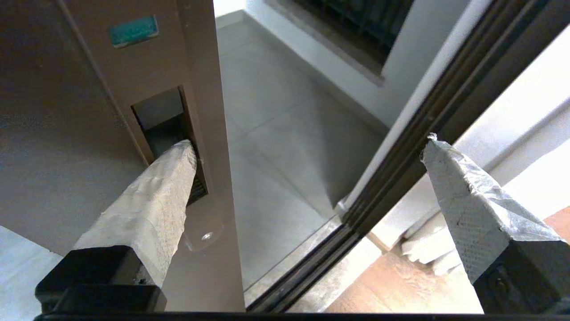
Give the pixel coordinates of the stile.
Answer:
(195,67)

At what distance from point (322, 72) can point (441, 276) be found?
3.700 ft

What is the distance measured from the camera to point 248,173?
1.330 metres

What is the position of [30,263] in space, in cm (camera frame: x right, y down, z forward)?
(-91.6, 35.7, 103.1)

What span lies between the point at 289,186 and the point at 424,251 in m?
0.597

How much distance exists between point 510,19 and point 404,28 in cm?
71.1

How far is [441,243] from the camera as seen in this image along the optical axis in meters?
0.977

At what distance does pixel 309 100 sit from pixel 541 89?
3.804 ft

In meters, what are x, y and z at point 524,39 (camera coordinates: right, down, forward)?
(0.407, -0.212, 0.484)

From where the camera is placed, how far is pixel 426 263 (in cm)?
108.1

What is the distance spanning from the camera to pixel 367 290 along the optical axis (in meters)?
1.056

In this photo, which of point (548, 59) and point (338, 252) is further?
point (338, 252)

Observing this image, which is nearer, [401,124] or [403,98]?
[401,124]

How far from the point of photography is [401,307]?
101.9 cm

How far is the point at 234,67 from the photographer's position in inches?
66.31

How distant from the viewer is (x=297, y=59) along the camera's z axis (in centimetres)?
168.8

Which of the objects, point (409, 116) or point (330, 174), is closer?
point (409, 116)

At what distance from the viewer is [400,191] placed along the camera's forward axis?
34.41 inches
